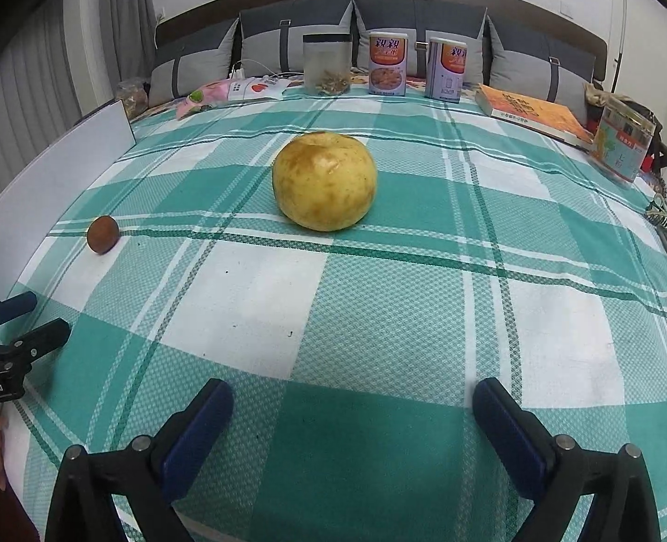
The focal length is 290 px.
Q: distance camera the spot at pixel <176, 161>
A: The distance from the camera to the spot at pixel <176, 161> comes out to 0.289m.
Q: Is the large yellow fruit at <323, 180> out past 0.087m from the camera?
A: yes
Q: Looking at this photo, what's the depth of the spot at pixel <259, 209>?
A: From the lens, the spot at pixel <259, 209> is about 0.196m away.
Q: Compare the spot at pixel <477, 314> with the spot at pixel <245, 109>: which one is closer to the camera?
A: Between the spot at pixel <477, 314> and the spot at pixel <245, 109>, the lens is nearest to the spot at pixel <477, 314>.
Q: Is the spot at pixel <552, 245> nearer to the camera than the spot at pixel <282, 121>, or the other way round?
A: Depth-wise, of the spot at pixel <282, 121> and the spot at pixel <552, 245>, the nearer is the spot at pixel <552, 245>.
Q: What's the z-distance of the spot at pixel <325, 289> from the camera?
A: The spot at pixel <325, 289> is at a depth of 0.144m.
